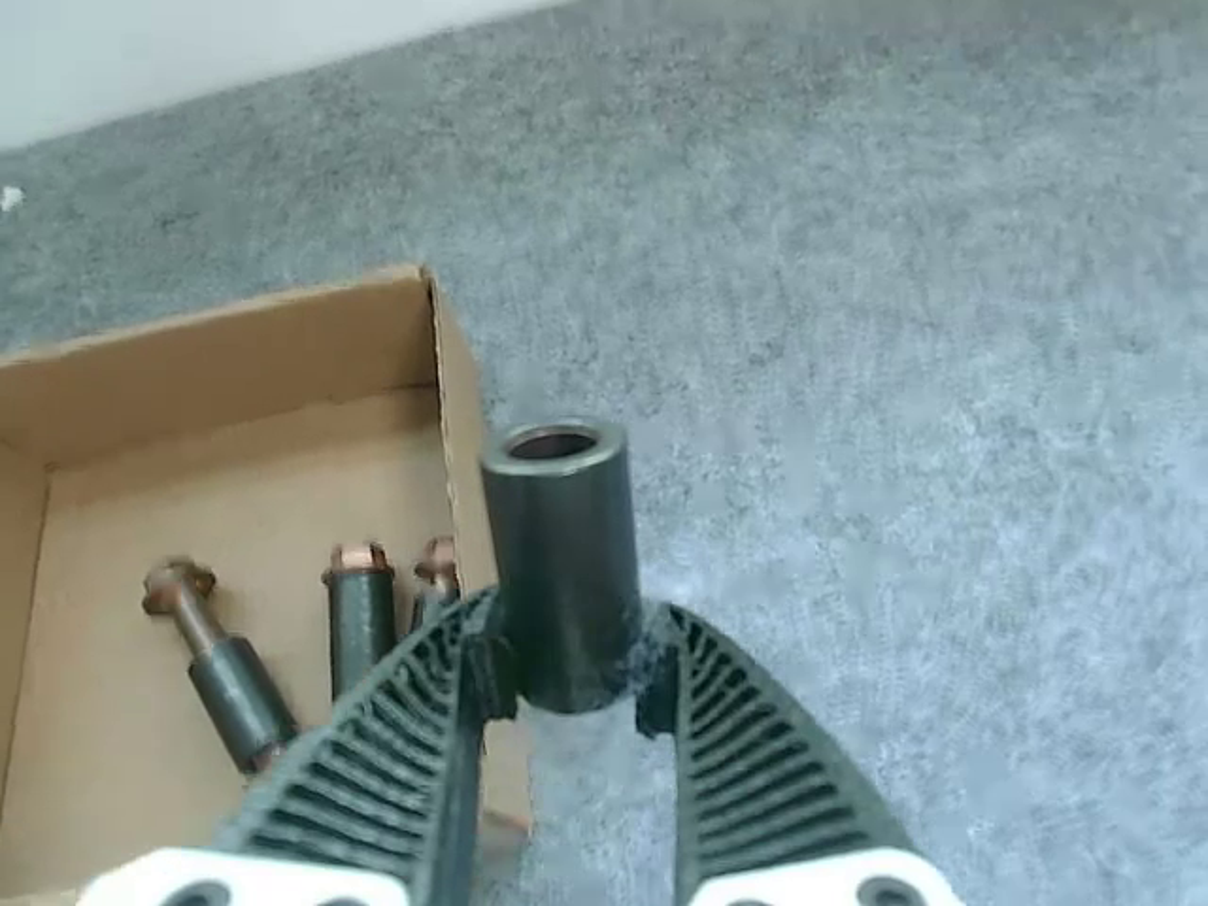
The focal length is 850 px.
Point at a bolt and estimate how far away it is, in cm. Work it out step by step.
Position in the image: (178, 586)
Endpoints: (153, 569), (226, 635)
Size in the image = sqrt((226 - 153)**2 + (635 - 569)**2) = 98 px
True size ~ 2.8 cm
Distance = focal length * true size / size in the image = 850 * 2.8 / 98 = 24.3 cm
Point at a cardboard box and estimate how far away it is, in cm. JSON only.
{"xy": [250, 435], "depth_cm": 28.0}
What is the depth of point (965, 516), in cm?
24.0
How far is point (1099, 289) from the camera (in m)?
0.267
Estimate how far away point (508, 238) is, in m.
0.306
